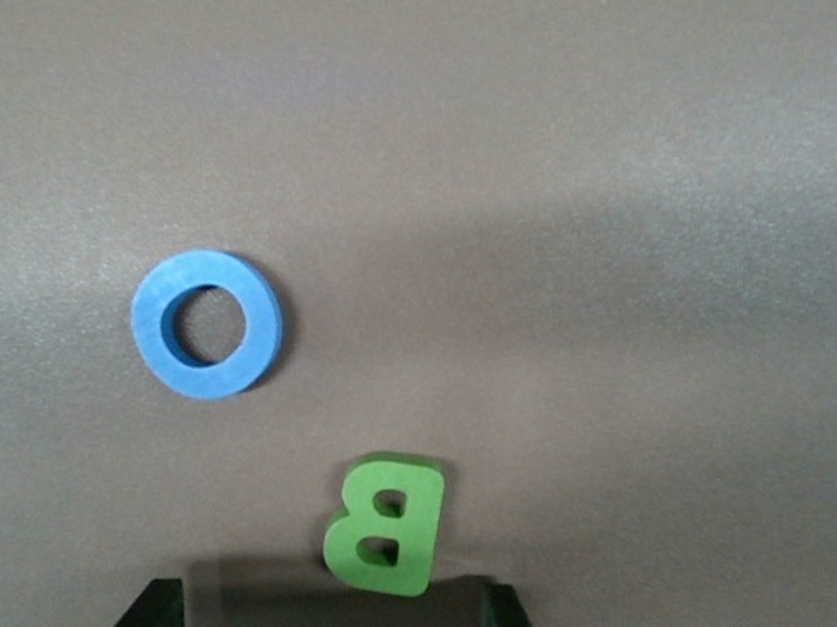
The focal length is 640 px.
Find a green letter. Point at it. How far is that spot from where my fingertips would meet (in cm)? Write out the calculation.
Where the fingertips would meet: pixel (332, 625), depth ≈ 16.4 cm
Green letter: pixel (379, 540), depth ≈ 15.1 cm
Ahead = object depth − fingertip depth = 15.1 − 16.4 = -1.3 cm
Right of the fingertips ≈ 1.2 cm
Down from the fingertips ≈ -2.5 cm
Straight-line distance = √(ahead² + right² + down²) = √((-1.3)² + 1.2² + (-2.5)²) = 3.1 cm
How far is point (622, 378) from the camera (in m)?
0.144
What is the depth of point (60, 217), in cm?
14.5
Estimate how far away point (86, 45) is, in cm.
13.9
